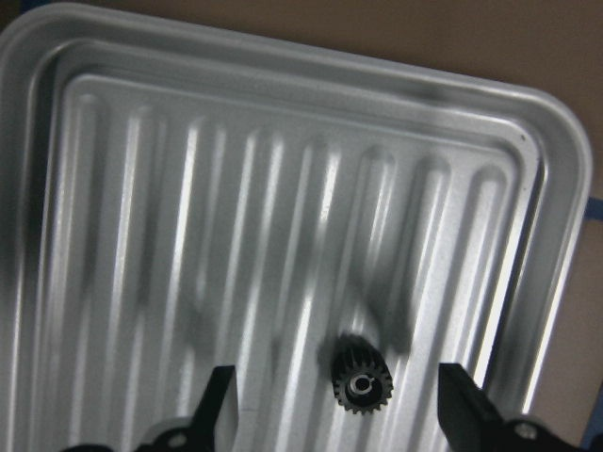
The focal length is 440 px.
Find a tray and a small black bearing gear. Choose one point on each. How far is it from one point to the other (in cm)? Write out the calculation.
Tray: at (224, 197), depth ≈ 15.4 cm
Small black bearing gear: at (363, 385), depth ≈ 15.6 cm
Gap across the image ≈ 8.3 cm
Depth gap = 15.6 − 15.4 = 0.2 cm
Total distance = √(gap across the image² + depth gap²) = √(8.3² + 0.2²) = 8.3 cm
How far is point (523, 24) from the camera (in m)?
0.15
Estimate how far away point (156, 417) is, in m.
0.17
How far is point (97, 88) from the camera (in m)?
0.15
